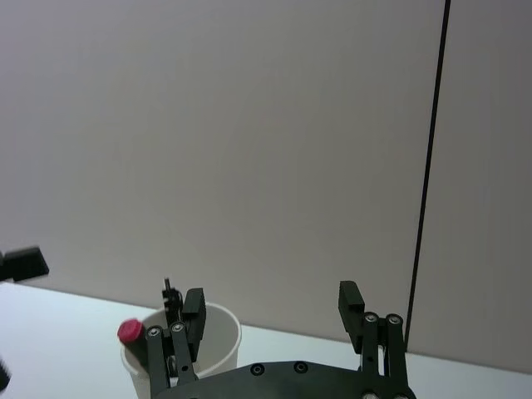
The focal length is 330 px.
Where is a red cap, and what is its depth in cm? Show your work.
Location: (129, 332)
Edges: (125, 320), (136, 341)
Size in pixels = √((136 − 125)² + (341 − 320)²) = 24 px
True size ≈ 1.5 cm
Depth = focal length × true size ÷ size in pixels = 330 × 1.5 ÷ 24 = 20.6 cm
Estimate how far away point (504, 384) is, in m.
0.327
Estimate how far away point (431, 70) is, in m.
0.279
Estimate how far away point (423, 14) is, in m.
0.269
